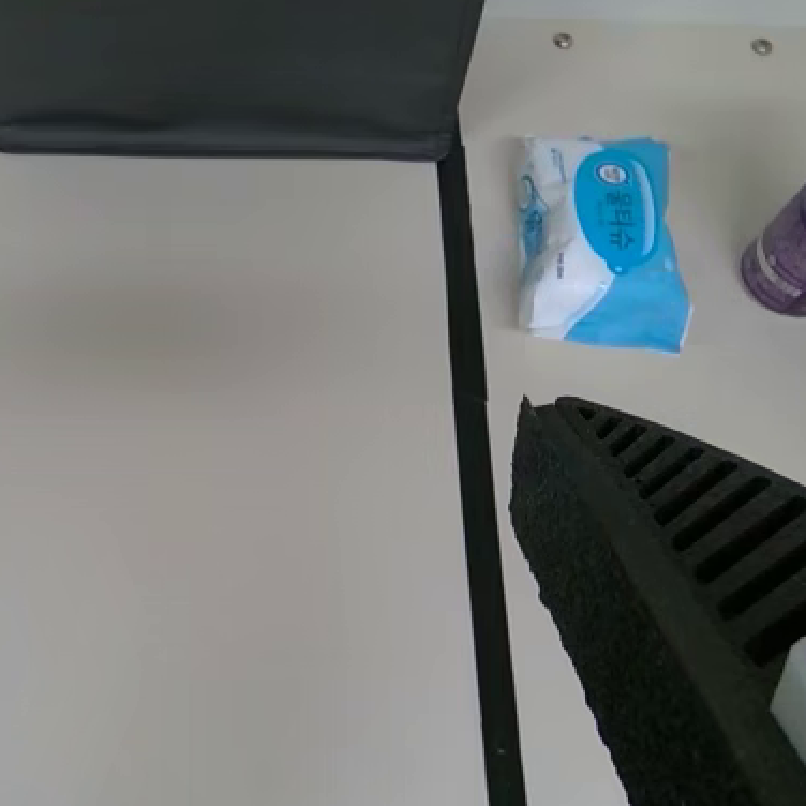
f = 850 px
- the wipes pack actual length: 11.8 cm
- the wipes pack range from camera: 44.8 cm
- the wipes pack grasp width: 8.2 cm
